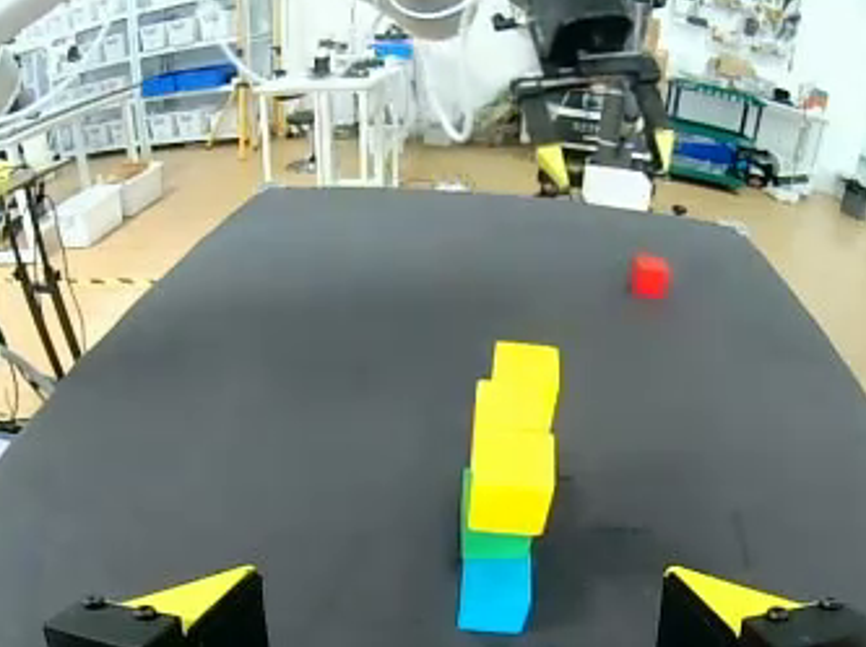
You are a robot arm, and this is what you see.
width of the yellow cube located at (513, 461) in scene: 3.1 cm
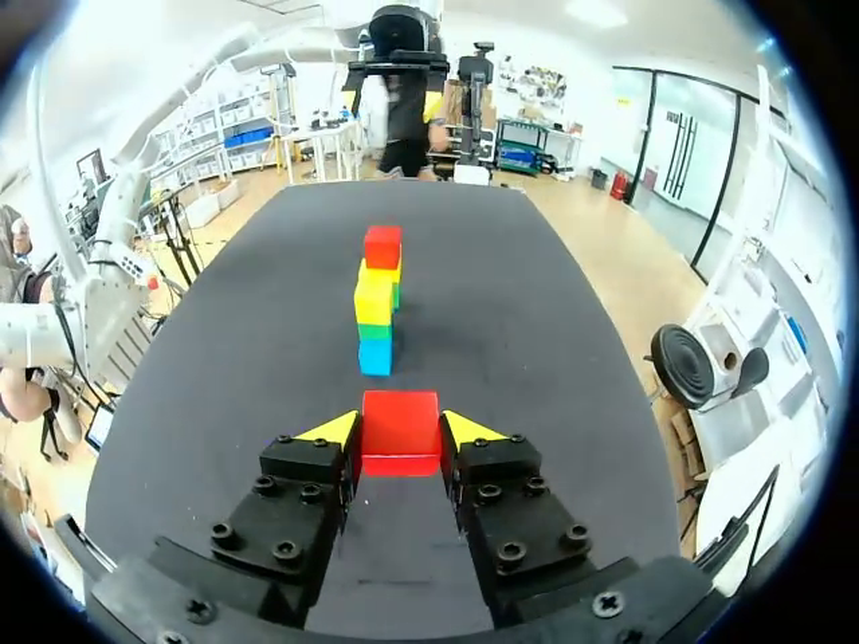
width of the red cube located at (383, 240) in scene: 3.3 cm
